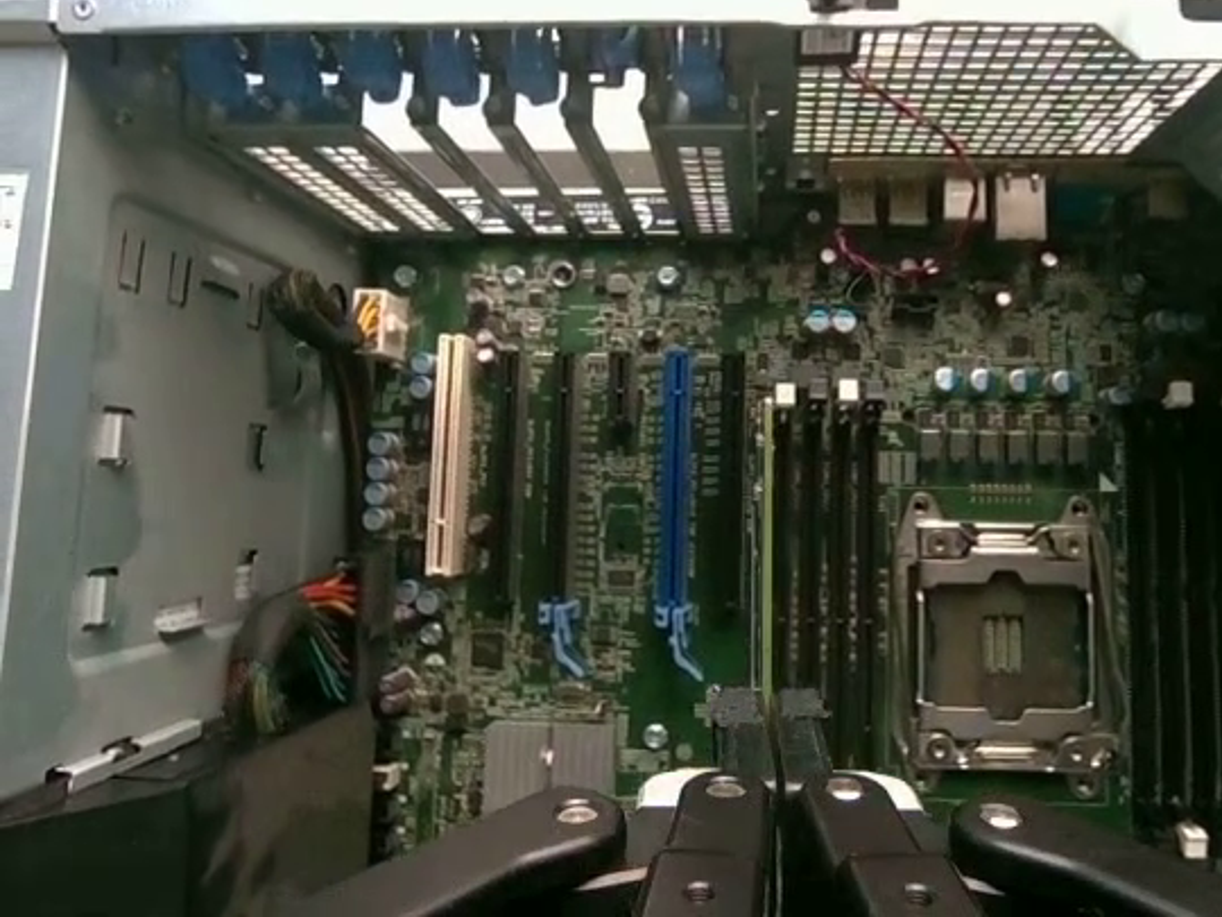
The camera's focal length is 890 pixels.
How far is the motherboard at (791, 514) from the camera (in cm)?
31.6
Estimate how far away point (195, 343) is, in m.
0.242
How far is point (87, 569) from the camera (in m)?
0.204
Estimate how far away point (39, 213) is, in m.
0.191
